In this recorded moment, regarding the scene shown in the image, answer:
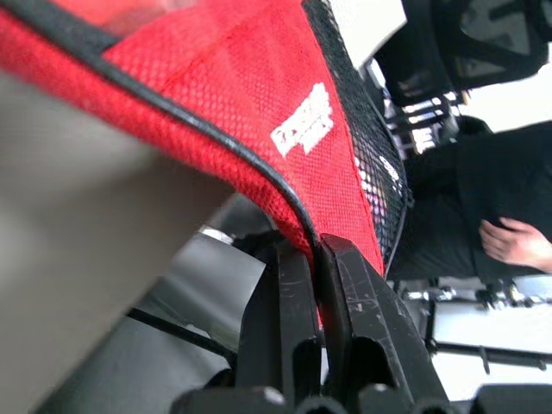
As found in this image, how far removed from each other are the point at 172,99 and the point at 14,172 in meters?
0.046

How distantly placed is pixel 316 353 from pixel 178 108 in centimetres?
5.3

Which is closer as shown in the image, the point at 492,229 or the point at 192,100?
the point at 192,100

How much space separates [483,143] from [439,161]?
0.116 m

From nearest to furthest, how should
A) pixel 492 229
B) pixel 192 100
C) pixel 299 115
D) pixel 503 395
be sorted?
pixel 503 395, pixel 192 100, pixel 299 115, pixel 492 229

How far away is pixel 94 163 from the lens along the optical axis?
3.70 inches

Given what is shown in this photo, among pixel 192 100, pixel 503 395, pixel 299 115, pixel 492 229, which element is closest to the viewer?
pixel 503 395

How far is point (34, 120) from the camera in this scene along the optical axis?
0.271ft

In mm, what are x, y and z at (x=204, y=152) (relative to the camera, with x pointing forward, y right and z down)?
(66, -14, -11)

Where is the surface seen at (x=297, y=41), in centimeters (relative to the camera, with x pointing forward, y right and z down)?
(12.7, 0.8, -6.4)

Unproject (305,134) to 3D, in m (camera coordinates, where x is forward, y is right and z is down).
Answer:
(0.124, 0.011, -0.028)

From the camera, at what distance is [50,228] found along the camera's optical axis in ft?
0.278

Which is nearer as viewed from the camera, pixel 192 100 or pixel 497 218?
pixel 192 100

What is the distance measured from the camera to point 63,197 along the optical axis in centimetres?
8.8

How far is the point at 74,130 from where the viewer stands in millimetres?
90

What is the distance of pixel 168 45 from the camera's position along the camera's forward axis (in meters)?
0.071

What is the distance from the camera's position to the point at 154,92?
63mm

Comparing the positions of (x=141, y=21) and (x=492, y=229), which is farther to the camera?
(x=492, y=229)

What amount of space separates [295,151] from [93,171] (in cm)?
6.7

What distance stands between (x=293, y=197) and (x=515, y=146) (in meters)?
0.981

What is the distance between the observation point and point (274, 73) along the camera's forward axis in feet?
0.383

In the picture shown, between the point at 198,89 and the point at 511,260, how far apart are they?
91.9 cm

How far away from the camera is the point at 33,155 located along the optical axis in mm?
82
